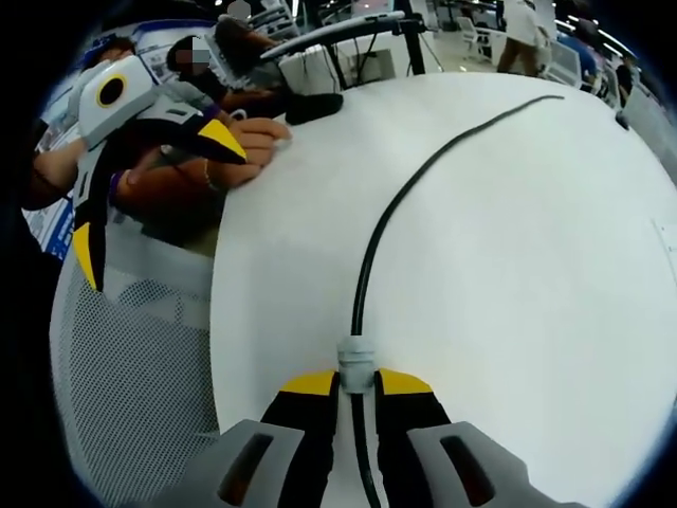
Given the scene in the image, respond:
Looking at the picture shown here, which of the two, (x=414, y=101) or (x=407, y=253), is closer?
(x=407, y=253)

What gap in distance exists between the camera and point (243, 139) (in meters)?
0.22

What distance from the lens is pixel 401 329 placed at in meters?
0.13

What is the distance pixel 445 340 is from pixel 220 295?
0.19m

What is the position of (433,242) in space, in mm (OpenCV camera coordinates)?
(61, -15, 154)

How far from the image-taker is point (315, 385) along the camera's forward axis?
0.283 feet

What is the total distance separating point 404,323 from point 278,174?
218 mm

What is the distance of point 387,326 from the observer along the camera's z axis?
5.36 inches

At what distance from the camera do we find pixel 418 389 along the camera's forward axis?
8.2 centimetres

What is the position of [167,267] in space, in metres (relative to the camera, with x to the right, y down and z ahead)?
(-0.195, 0.004, 0.183)

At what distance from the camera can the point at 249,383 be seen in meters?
0.14

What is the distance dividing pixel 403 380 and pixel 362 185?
16.5 centimetres

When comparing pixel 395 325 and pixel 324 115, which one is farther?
pixel 324 115

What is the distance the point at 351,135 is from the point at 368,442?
30.2 cm

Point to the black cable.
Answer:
(370,254)

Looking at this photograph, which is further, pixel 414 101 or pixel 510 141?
pixel 414 101

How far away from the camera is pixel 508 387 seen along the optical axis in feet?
0.31

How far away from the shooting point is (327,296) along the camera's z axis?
157 millimetres
